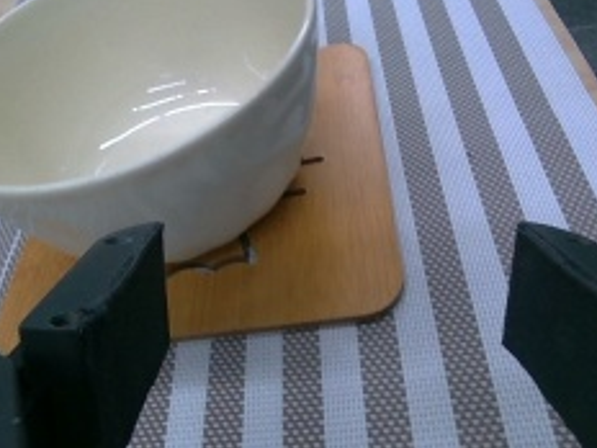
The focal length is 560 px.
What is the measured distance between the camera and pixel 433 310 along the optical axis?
0.16 m

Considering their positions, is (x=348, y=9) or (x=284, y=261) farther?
(x=348, y=9)

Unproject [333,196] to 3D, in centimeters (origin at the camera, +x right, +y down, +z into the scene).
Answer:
(1.2, -0.9, 19.6)

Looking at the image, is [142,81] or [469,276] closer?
[469,276]

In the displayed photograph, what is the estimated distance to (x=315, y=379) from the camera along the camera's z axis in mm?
158

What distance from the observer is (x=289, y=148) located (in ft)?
0.54

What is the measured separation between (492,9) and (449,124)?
3.10 inches

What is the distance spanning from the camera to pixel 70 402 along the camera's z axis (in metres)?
0.07

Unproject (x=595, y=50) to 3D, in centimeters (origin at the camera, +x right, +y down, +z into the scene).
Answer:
(64.2, -37.6, 121.0)

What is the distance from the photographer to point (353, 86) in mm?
233

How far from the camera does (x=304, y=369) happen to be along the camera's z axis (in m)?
0.16

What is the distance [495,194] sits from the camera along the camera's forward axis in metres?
0.19

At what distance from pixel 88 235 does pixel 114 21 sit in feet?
0.35

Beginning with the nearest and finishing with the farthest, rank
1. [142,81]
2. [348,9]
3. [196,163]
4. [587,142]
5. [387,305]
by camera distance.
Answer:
[196,163], [387,305], [587,142], [142,81], [348,9]

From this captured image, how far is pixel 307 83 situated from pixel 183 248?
0.196 feet

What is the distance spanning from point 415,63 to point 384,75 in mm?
15

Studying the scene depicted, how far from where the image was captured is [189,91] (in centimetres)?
22.6

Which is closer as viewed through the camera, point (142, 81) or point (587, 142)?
point (587, 142)

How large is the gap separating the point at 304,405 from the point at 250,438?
0.02 m

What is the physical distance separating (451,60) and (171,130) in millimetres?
120

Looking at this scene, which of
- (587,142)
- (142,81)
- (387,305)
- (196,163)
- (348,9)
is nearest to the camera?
(196,163)

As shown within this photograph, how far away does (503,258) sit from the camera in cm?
17.0

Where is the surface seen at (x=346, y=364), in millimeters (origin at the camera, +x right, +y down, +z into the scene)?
(14, 40, 159)
